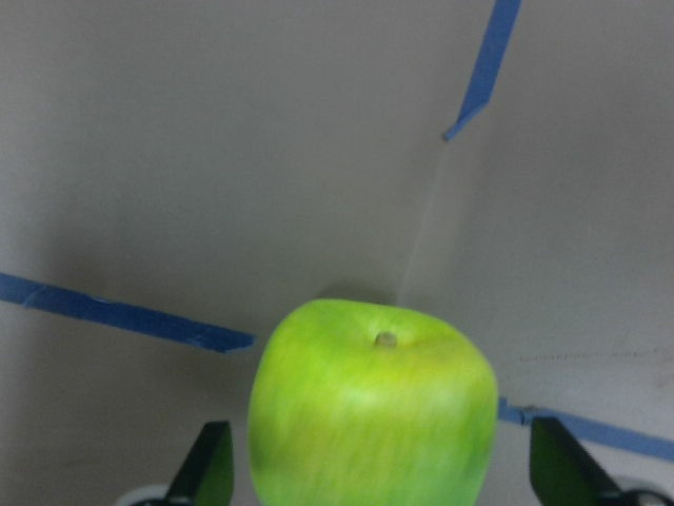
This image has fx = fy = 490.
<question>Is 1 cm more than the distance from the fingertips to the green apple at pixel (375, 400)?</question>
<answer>No.</answer>
